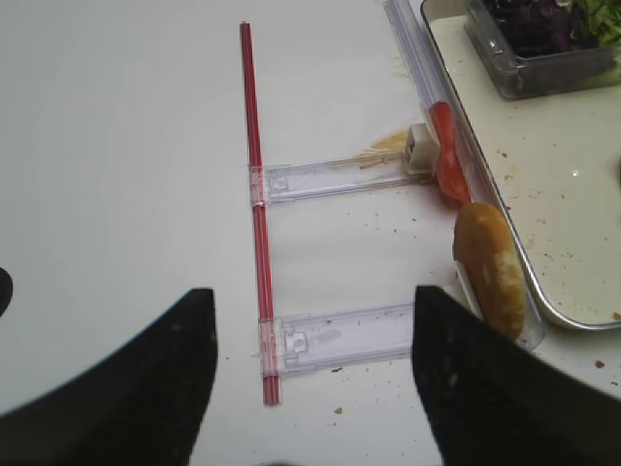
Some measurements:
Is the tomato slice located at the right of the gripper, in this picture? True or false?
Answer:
true
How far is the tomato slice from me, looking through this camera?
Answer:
0.337 m
